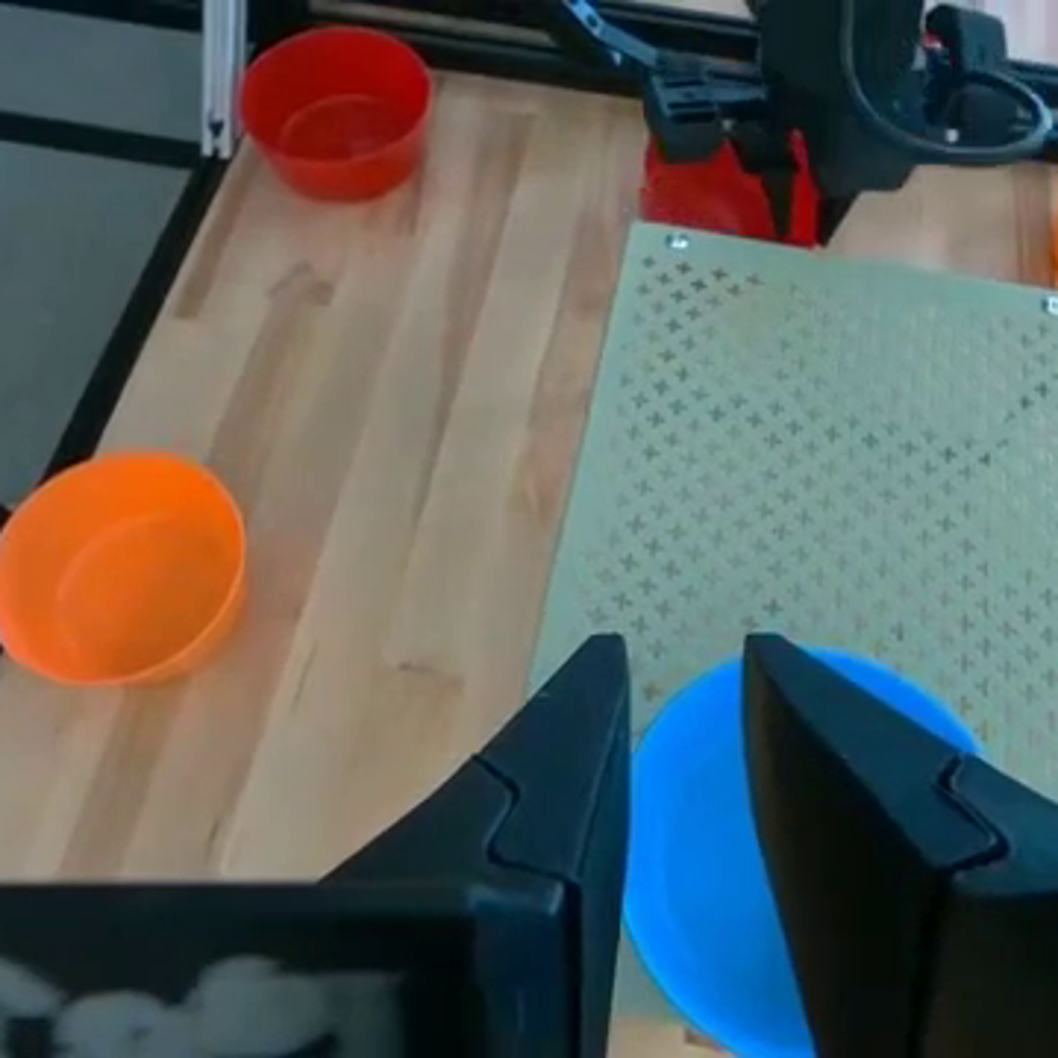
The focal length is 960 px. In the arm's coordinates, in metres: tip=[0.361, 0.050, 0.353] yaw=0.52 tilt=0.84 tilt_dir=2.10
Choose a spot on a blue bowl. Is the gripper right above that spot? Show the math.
Blue bowl: pixel (700, 906)
Where the gripper would land: (657, 890)
Error right in the picture ≈ 0.012 m
Error up in the picture ≈ -0.005 m
Picture right, in the arm's axes = (cos(yaw), sin(yaw)) = (cos(0.52), sin(0.52)) = (0.868, 0.497)
Picture up, in the arm's axes = (-sin(yaw), cos(yaw)) = (-0.497, 0.868)
Move = error right × picture right + error up × picture up = 0.012 × (0.868, 0.497) + (-0.005) × (-0.497, 0.868) = (0.013, 0.002) m
New position = tip + move = (0.361, 0.050) + (0.013, 0.002) = (0.374, 0.052) m
Length of the move = √(0.013² + 0.002²) = 0.013 m
Lined up (within 0.02 m)? 0.013 < 0.02, so yes
